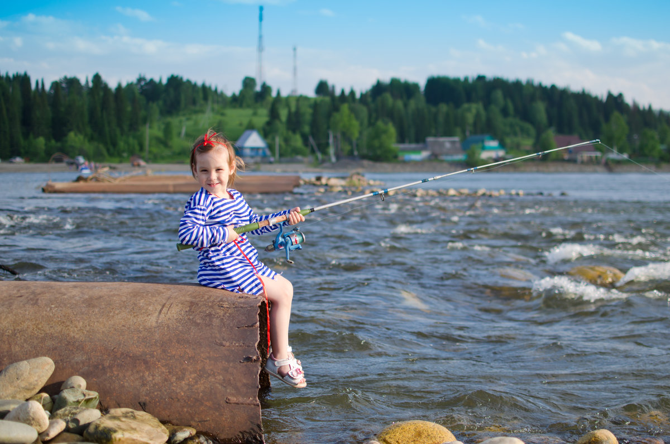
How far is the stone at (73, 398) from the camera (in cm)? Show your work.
Endpoints: (54, 402), (99, 398)
Physical size ≈ 24.1 cm
Apparent size = √((99 - 54)² + (402 - 398)²) = 45 px
Focal length ≈ 570 px
Depth = focal length × physical size / apparent size = 570 × 24.1 / 45 = 305.3 cm
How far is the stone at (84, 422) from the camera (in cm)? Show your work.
Endpoints: (70, 432), (95, 408)
Physical size ≈ 17.3 cm
Apparent size = √((95 - 70)² + (432 - 408)²) = 35 px
Depth = focal length × physical size / apparent size = 570 × 17.3 / 35 = 281.7 cm
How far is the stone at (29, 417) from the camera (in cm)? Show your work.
Endpoints: (8, 413), (47, 428)
Physical size ≈ 20.4 cm
Apparent size = √((47 - 8)² + (428 - 413)²) = 42 px
Depth = focal length × physical size / apparent size = 570 × 20.4 / 42 = 276.9 cm
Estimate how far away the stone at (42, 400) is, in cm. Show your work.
Endpoints: (29, 398), (52, 411)
Physical size ≈ 14.4 cm
Apparent size = √((52 - 29)² + (411 - 398)²) = 26 px
Depth = focal length × physical size / apparent size = 570 × 14.4 / 26 = 315.7 cm
